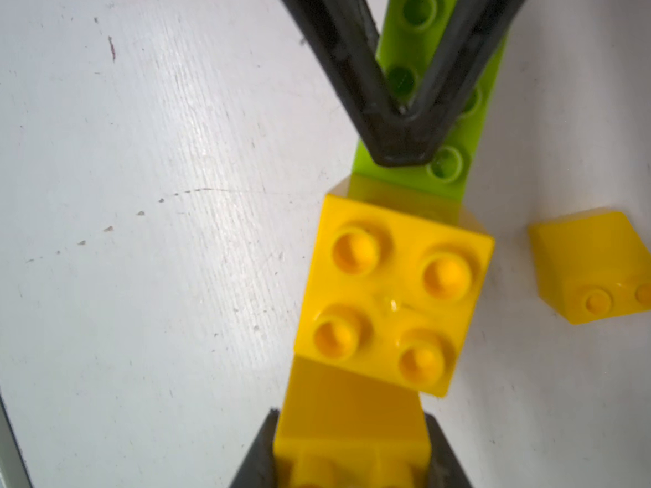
A straight line from the yellow square brick at (392, 295) to the loose yellow brick at (594, 272) would be 100 mm long.
Pixel (440, 334) lies at roughly 74 mm from the camera.
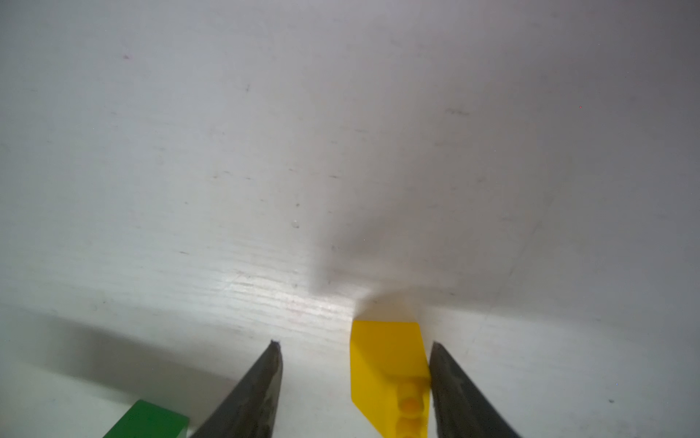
A straight line from pixel (479, 245) to pixel (62, 86) would be 185 mm long.
Pixel (479, 245) lies at roughly 107 mm from the camera.
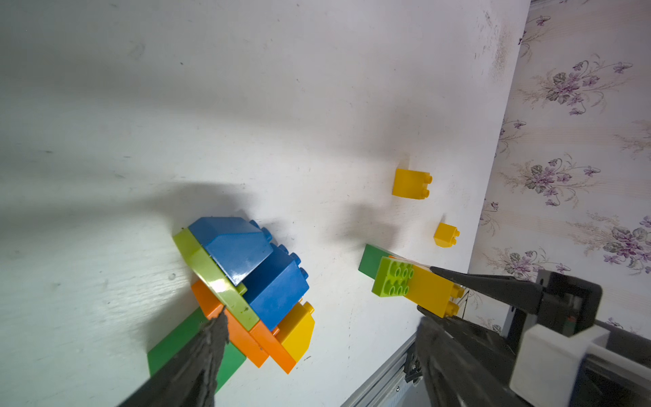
A straight line from pixel (208, 30) to the green brick at (370, 260) would be 240 mm long.
The yellow brick at (429, 290) lies at roughly 222 mm from the camera.
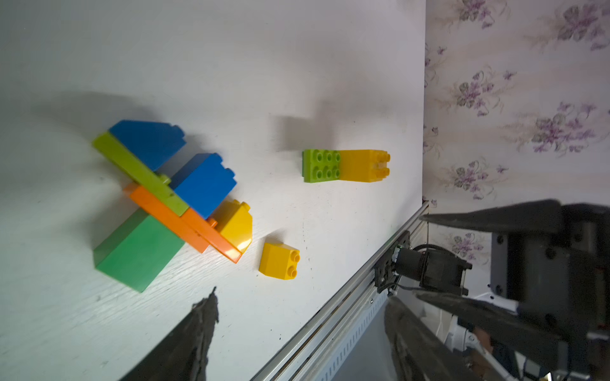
A straight line from pixel (422, 68) to the lime plate at (321, 164) would be 565 mm long.
The yellow slope at (235, 226) lies at roughly 185 mm from the camera.
